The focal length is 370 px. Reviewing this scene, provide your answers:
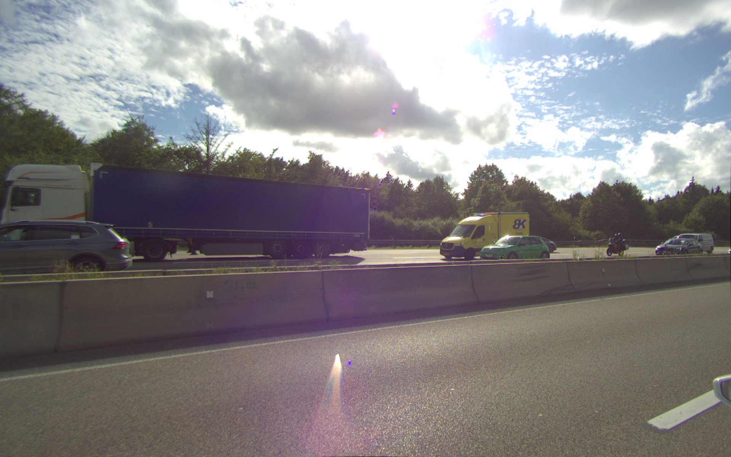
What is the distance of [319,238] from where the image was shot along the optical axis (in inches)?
855

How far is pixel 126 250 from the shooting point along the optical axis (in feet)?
34.4

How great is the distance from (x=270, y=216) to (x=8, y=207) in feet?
64.3

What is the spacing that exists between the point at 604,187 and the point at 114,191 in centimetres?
7291

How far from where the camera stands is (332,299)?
21.1ft

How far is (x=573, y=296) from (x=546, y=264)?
1058 mm

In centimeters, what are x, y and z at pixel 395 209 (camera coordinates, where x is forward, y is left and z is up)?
(6557, -473, 369)

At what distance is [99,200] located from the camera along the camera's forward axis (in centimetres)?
1583

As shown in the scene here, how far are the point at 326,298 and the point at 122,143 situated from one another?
46.6m

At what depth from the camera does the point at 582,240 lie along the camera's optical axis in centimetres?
4957

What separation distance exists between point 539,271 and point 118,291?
8.86 m

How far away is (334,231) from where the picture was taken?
21.5m

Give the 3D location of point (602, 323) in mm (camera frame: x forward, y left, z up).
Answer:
(6237, -3894, -1475)

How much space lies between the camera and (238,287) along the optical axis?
5720mm

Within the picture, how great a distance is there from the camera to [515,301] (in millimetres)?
8077

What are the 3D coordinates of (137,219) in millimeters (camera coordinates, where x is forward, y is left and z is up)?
(16565, 10211, 486)

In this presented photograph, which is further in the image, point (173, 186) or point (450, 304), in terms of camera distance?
point (173, 186)

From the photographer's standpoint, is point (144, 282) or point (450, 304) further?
point (450, 304)

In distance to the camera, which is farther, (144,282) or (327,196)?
(327,196)

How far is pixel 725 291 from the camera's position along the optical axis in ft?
32.9

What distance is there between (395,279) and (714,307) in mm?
6827

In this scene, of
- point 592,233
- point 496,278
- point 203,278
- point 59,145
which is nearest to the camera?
point 203,278

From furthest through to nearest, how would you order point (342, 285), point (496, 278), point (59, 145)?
point (59, 145) > point (496, 278) > point (342, 285)
